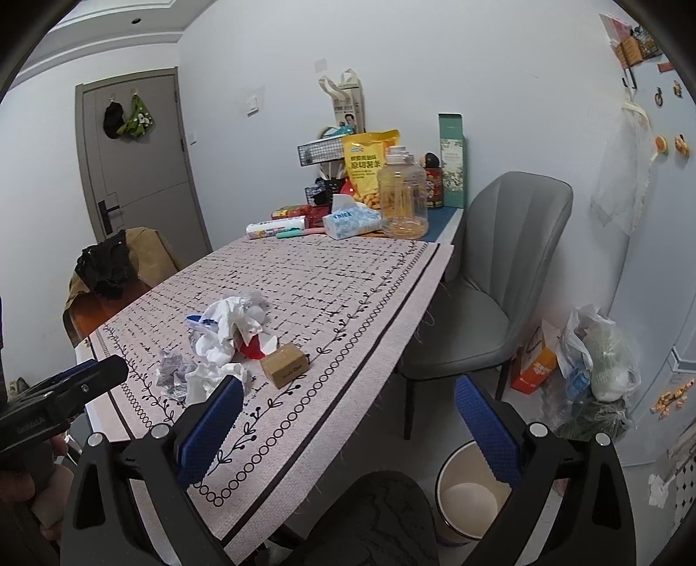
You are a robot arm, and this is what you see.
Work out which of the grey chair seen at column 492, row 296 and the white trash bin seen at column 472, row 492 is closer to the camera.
white trash bin

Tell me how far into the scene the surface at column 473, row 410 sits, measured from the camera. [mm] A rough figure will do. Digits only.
93

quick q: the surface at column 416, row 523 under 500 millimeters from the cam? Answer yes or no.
yes

